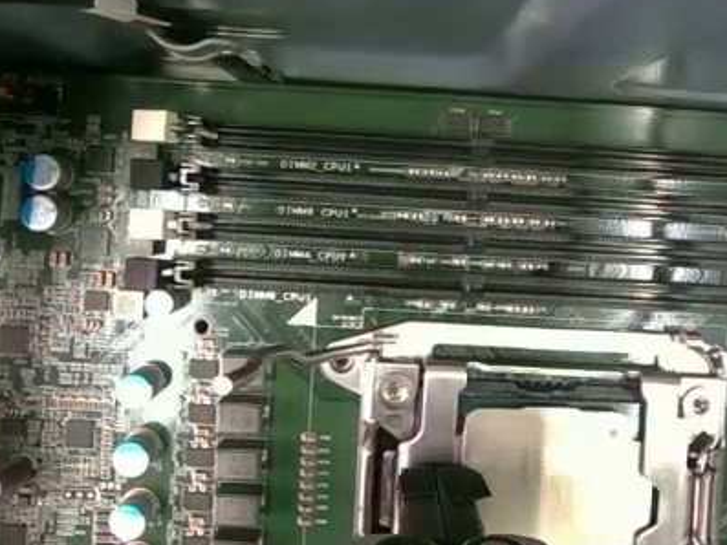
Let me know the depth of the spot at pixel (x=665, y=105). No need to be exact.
Roughly 16 cm.
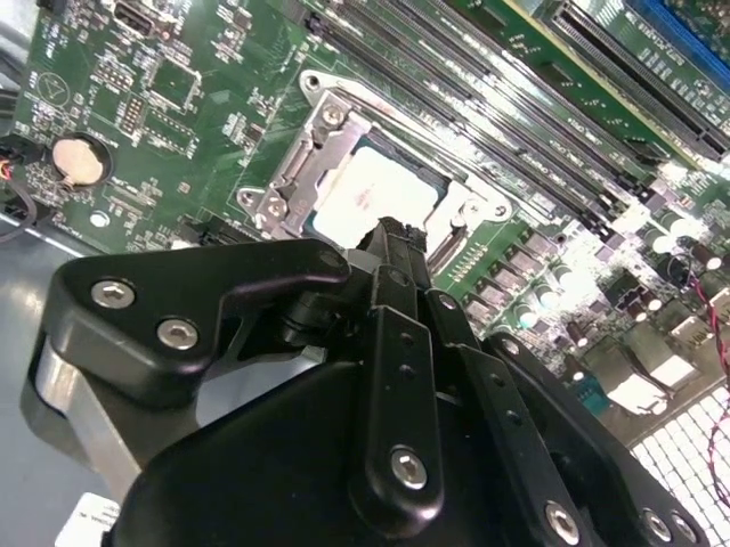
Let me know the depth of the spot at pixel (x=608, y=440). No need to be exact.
Roughly 10 cm.
